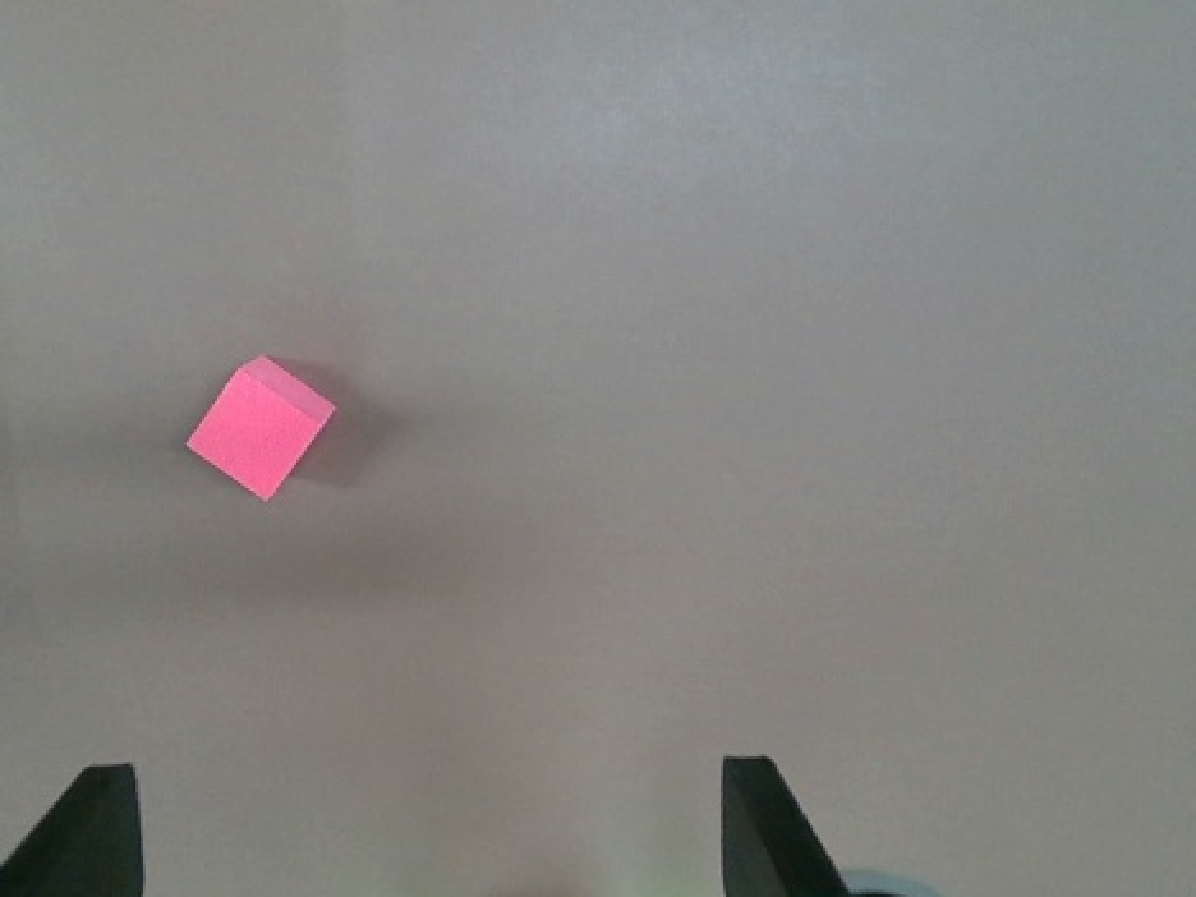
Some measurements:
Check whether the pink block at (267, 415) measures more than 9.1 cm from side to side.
No
